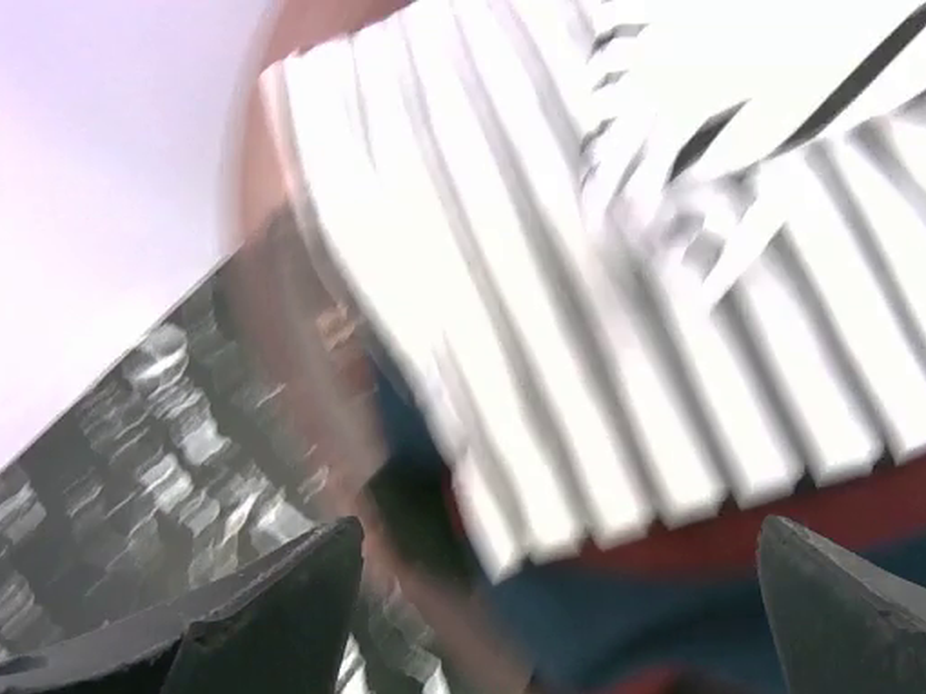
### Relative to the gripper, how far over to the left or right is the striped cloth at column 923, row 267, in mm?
right 93 millimeters

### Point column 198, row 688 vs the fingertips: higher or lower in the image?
lower

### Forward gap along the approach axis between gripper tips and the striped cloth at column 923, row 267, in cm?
6.8 centimeters

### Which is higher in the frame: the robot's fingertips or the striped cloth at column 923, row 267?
the striped cloth at column 923, row 267

